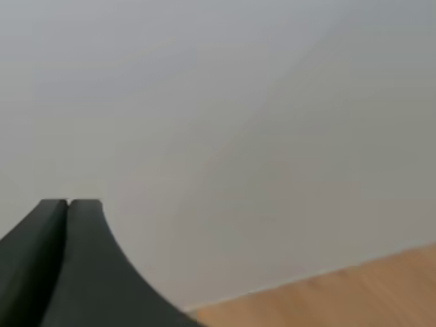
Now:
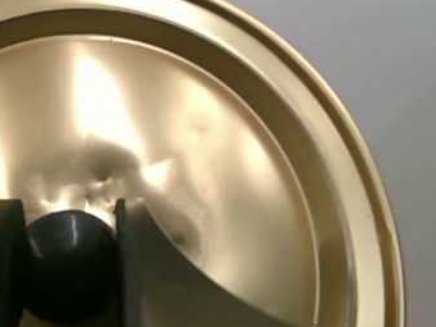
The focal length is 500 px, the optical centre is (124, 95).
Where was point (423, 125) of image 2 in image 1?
out of view
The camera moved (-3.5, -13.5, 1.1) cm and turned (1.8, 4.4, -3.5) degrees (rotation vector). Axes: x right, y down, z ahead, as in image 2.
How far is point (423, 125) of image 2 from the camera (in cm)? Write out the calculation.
Match in image 1: out of view, so can't triangulate
Depth ≈ 50.3 cm
